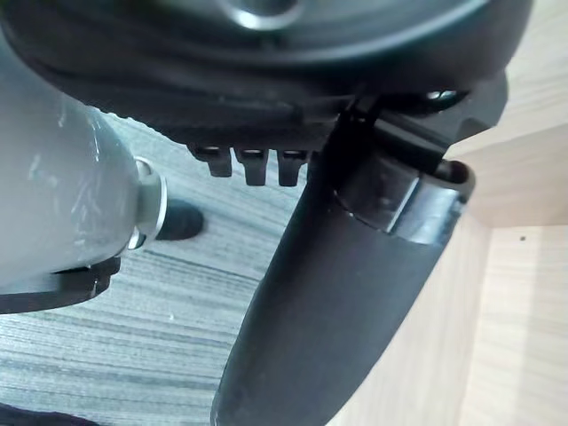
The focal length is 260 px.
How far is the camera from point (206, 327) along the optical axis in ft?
1.572

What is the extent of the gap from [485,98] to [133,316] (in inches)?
20.29

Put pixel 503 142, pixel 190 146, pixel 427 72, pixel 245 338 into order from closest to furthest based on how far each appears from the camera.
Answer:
pixel 427 72, pixel 245 338, pixel 190 146, pixel 503 142

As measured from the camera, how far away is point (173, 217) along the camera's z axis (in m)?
0.444

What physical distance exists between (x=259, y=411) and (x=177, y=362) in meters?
0.476

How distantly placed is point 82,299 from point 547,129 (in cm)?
51.4

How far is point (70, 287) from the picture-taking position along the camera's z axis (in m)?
0.129

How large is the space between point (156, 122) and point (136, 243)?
0.140m

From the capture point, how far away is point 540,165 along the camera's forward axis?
15.74 inches

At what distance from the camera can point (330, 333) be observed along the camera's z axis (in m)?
0.055

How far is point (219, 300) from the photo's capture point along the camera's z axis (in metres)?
0.490

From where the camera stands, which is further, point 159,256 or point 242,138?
point 159,256

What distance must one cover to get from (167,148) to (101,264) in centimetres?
38.3

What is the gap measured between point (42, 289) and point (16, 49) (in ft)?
0.397

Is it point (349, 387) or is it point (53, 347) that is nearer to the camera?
point (349, 387)

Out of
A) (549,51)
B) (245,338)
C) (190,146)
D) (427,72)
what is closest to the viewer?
(427,72)

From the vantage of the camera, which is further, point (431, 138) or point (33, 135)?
point (33, 135)

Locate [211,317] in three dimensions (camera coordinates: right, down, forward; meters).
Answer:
(-0.150, 0.165, 0.483)

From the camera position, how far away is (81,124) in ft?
0.317

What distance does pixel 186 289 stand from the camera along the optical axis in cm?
46.9

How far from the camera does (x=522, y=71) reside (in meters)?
0.303

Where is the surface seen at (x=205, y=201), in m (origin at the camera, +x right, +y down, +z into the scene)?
(-0.164, -0.047, 0.489)

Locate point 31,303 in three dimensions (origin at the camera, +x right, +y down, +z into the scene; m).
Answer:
(-0.119, 0.035, 0.120)
